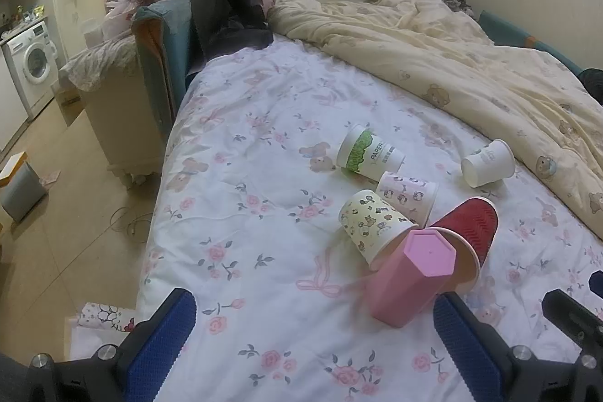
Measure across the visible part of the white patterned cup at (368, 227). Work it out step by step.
Real size ~ 5.6 cm
Edges: (354, 244), (389, 204)
Size in the image = sqrt((389 - 354)**2 + (244 - 204)**2) = 53 px
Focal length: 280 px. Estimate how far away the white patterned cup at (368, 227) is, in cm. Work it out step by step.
Distance from the camera = focal length * real size / size in the image = 280 * 5.6 / 53 = 29.6 cm
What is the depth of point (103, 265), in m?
0.764
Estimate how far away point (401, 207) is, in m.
0.321
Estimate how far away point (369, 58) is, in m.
0.632
